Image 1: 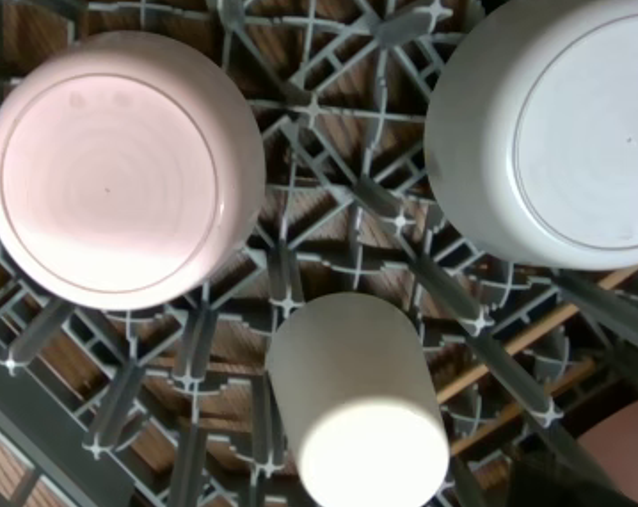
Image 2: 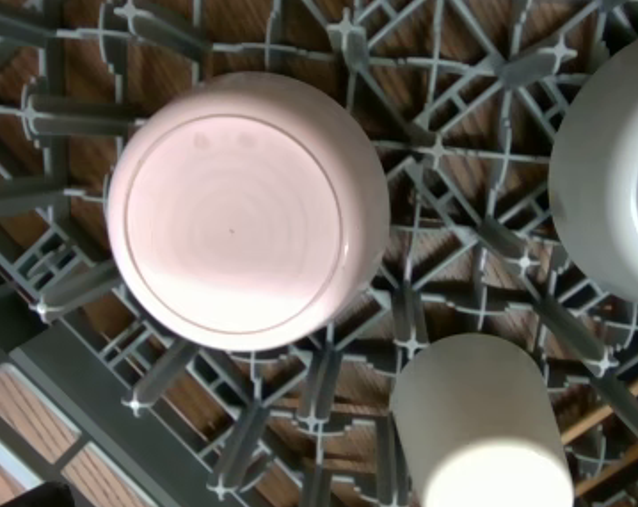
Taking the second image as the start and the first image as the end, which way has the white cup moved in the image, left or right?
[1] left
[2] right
[1]
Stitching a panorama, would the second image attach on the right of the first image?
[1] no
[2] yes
[1]
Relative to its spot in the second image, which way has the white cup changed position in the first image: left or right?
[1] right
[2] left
[2]
